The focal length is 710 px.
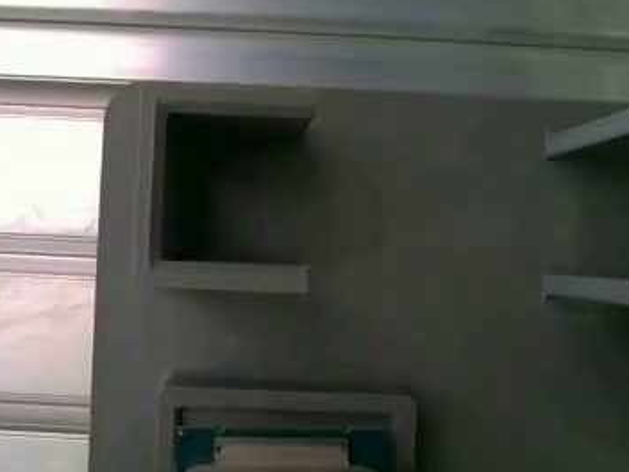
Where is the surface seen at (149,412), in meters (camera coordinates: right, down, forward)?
(-0.040, 0.042, 0.167)

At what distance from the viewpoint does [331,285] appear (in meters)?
0.17

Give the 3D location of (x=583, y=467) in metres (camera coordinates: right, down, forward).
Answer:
(0.065, 0.056, 0.180)

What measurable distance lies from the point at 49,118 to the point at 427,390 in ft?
0.38

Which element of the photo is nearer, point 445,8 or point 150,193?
point 150,193

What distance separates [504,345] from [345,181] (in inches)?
2.17

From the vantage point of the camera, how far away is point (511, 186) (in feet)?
0.58

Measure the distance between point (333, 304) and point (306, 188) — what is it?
29 mm

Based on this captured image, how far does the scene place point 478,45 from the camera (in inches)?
7.25

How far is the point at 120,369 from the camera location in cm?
16.6

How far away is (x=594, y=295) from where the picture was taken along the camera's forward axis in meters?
0.15

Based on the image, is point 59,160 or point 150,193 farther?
point 59,160

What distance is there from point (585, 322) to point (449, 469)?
4.8 centimetres

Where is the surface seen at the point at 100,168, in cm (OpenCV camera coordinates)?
(-5.2, -1.6, 16.9)

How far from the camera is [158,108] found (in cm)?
13.0

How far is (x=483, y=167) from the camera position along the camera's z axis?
0.581 feet

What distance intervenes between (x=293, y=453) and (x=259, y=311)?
3.5 cm

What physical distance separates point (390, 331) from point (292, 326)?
0.02m

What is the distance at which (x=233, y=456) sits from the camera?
0.15 metres

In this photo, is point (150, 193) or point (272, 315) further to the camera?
point (272, 315)

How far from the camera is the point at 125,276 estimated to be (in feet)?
0.55
